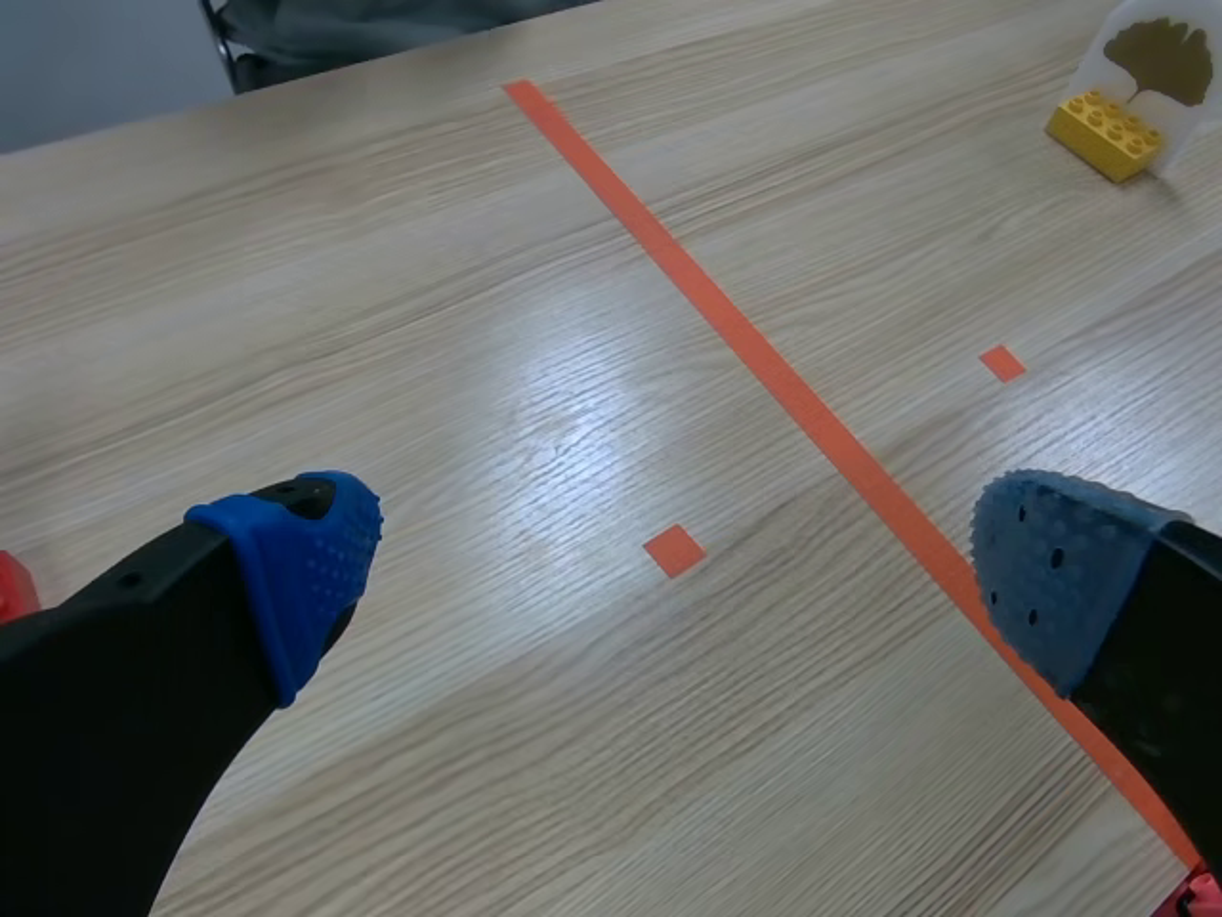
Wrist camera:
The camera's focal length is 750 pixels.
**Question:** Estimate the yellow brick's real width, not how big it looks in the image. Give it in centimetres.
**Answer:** 3.9 cm

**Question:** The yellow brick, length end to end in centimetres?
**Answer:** 6.4 cm

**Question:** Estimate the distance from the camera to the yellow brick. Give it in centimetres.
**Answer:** 47.2 cm

